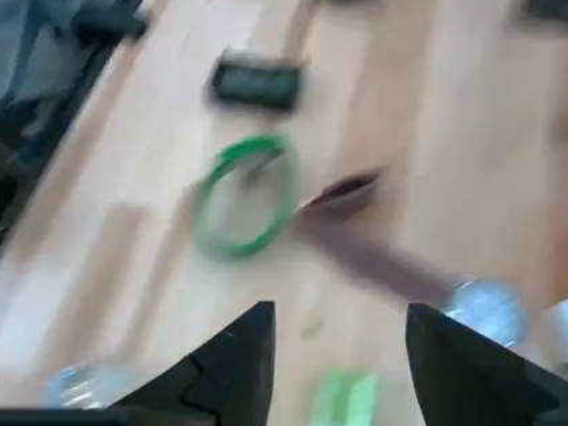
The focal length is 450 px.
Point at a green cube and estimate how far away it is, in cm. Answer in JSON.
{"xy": [340, 407], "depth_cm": 19.9}
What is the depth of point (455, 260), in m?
0.26
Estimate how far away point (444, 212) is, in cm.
27.0
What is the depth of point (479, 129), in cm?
29.4
